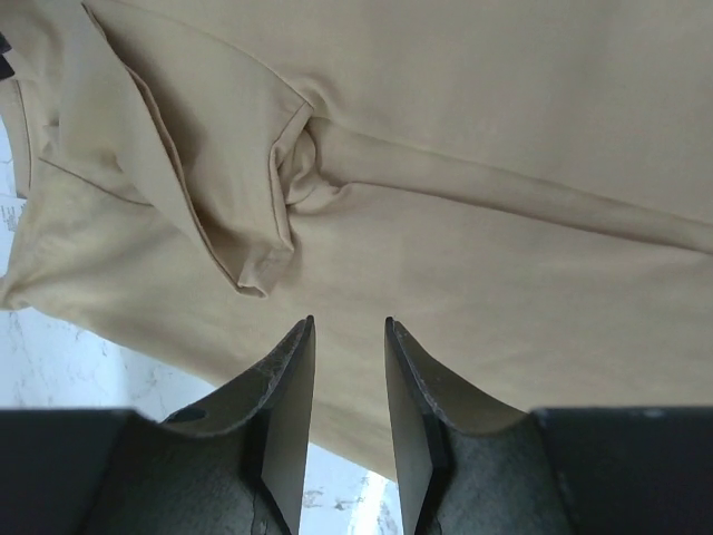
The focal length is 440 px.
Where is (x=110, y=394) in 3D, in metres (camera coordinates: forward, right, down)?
(0.323, -0.182, 0.094)

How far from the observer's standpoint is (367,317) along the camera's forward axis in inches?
8.12

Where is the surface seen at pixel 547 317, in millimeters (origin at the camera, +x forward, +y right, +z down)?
(167, 74, 19)

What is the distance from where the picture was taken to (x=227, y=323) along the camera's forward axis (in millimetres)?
251

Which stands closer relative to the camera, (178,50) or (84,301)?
(178,50)

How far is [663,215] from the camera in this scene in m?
0.145

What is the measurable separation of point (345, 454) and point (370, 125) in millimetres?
168

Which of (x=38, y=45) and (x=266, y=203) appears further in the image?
(x=38, y=45)

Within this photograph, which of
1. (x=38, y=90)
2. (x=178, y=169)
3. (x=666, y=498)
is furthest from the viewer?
(x=38, y=90)

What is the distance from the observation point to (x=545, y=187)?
0.159 meters

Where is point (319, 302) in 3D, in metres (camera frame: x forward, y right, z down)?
(0.219, -0.018, 0.017)

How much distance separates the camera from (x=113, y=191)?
0.271 m

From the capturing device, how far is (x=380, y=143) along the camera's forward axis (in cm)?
18.5

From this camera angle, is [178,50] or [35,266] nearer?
[178,50]

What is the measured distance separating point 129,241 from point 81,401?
0.164 m

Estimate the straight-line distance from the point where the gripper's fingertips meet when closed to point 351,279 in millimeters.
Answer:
59

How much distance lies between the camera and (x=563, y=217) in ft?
0.521

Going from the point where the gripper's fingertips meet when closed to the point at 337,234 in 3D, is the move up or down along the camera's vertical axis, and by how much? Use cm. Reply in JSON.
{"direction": "up", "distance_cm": 3.7}

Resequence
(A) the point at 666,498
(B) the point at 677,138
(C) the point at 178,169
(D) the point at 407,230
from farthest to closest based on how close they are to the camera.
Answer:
(C) the point at 178,169 > (D) the point at 407,230 > (B) the point at 677,138 > (A) the point at 666,498

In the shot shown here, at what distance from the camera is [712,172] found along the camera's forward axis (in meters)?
0.137

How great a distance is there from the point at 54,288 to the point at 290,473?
0.278 m

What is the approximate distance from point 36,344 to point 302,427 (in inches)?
13.82

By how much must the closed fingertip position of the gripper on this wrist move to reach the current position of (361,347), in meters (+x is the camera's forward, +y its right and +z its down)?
(0.063, 0.005, 0.017)

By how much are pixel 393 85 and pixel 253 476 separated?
0.518 feet

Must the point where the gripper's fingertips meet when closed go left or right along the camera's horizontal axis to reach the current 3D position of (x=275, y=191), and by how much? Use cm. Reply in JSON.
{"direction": "left", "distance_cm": 3.3}

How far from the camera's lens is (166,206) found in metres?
0.225

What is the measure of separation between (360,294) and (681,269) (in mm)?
123
